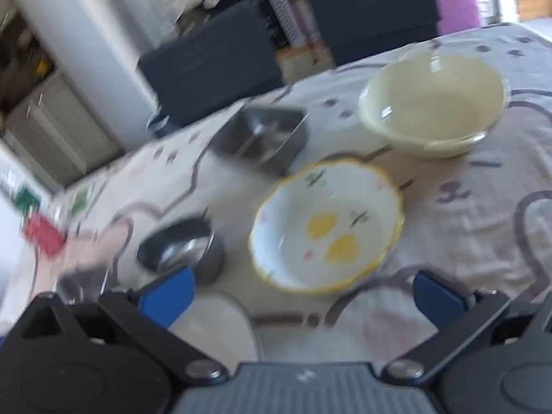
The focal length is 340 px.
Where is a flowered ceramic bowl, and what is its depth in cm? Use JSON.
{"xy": [331, 221], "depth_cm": 36.4}
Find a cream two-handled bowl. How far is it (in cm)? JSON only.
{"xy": [435, 104], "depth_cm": 42.4}
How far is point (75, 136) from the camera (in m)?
2.21
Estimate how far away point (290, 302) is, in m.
0.33
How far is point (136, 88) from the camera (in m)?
2.02
